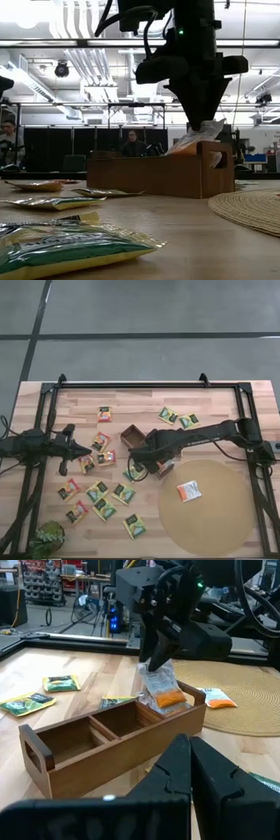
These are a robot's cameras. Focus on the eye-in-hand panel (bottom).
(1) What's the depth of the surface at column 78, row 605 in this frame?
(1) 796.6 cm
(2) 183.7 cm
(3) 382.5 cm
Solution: (3) 382.5 cm
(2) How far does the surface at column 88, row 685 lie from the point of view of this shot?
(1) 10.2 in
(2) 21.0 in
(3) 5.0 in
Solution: (2) 21.0 in
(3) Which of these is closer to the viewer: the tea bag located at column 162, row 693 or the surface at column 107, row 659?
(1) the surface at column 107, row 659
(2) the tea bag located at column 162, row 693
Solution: (2) the tea bag located at column 162, row 693
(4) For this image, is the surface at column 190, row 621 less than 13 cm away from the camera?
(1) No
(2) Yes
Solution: (1) No
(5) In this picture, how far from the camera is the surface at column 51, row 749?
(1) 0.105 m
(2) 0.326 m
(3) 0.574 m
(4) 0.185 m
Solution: (2) 0.326 m
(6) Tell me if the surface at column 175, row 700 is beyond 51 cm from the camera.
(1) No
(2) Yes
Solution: (1) No
